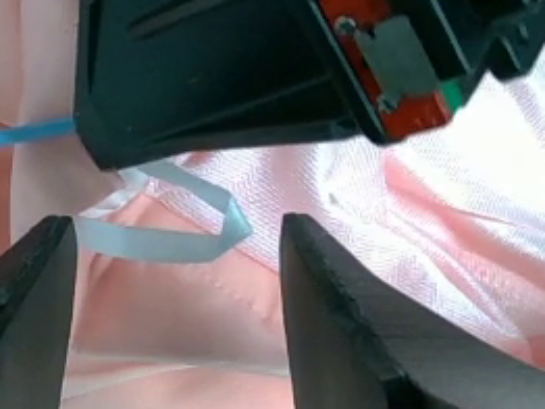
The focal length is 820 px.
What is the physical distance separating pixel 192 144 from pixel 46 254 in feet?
0.126

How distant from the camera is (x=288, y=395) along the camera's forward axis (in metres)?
0.213

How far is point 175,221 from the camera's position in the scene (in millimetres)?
194

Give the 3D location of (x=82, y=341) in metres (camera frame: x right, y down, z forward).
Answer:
(-0.044, 0.032, 0.188)

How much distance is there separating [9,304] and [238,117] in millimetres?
53

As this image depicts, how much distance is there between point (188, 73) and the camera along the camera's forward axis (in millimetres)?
139

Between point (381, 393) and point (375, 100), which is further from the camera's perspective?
point (375, 100)

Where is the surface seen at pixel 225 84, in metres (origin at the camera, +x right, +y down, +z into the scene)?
(-0.008, -0.020, 0.134)

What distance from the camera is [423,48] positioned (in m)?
0.096

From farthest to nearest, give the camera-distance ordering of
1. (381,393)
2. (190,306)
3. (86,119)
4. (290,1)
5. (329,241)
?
(190,306), (86,119), (329,241), (290,1), (381,393)

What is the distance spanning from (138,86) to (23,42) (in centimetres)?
6.2

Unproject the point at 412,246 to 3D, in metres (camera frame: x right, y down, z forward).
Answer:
(0.037, 0.010, 0.223)

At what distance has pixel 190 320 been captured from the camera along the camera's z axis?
198 millimetres

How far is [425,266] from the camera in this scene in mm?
223

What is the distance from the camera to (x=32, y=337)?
0.109 m

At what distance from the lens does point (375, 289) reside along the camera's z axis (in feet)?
0.362

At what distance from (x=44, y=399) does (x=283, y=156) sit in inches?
4.00

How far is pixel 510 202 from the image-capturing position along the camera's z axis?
240 millimetres

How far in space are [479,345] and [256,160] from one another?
11.7 centimetres

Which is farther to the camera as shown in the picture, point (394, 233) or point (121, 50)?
point (394, 233)

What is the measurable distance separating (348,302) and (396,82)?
0.028 metres

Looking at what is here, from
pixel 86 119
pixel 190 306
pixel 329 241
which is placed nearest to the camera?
pixel 329 241

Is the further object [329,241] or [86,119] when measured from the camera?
[86,119]
